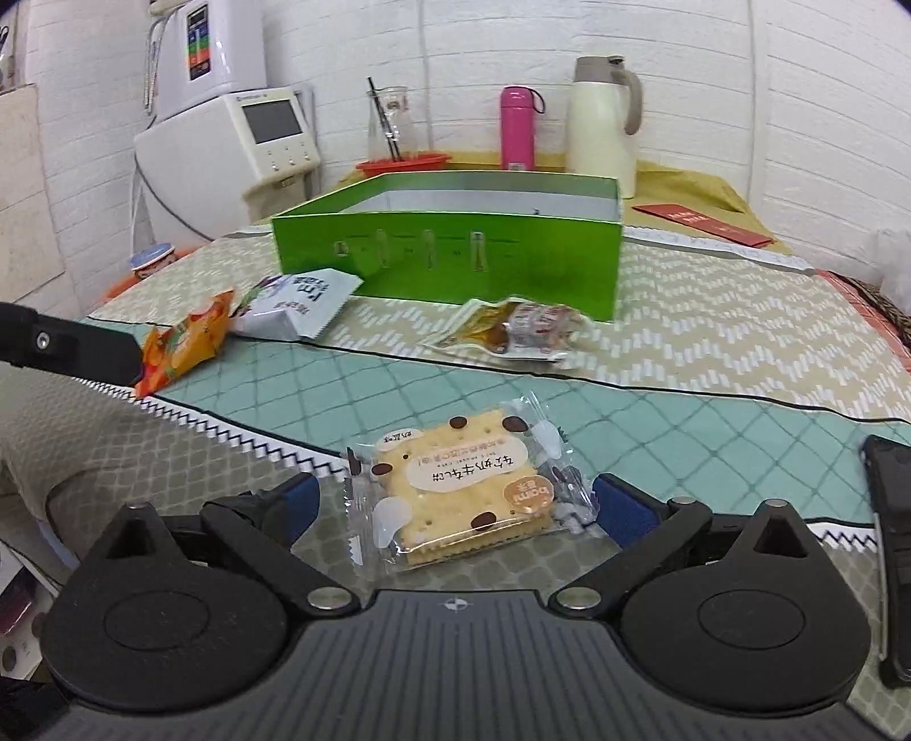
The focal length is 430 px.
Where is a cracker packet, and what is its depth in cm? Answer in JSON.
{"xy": [472, 482], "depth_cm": 14.0}
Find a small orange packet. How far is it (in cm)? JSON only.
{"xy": [175, 351], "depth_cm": 25.1}
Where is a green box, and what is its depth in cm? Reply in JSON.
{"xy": [447, 235], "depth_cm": 27.9}
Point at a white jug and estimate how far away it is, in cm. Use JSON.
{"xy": [605, 96], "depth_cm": 57.0}
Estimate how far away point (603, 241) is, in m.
0.24
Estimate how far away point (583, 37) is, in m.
0.60
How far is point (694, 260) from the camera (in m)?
0.38
